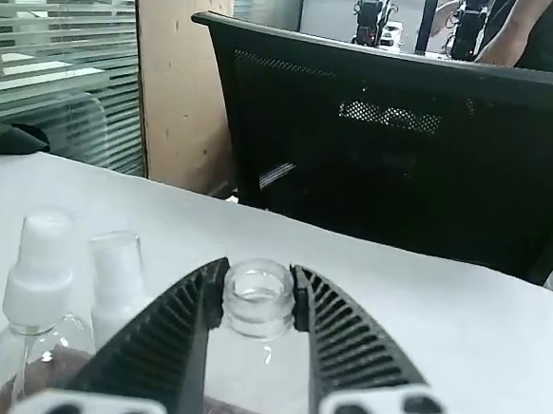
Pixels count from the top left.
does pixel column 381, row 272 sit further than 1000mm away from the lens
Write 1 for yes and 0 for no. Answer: 0
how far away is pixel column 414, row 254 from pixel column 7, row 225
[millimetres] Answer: roughly 431mm
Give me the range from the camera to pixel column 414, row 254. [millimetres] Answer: roughly 462mm
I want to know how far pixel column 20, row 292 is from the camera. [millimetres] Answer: roughly 157mm
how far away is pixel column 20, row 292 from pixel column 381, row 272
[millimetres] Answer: roughly 338mm
